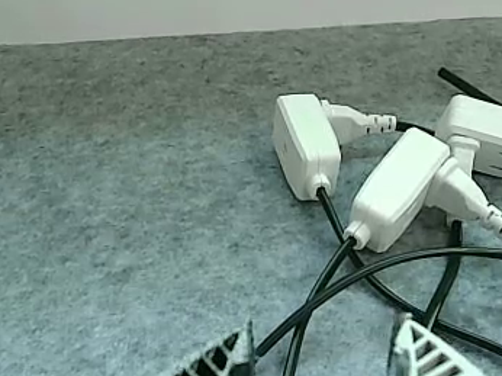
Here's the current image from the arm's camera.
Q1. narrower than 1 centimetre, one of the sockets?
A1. No

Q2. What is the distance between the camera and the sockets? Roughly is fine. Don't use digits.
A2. Twenty-eight centimetres

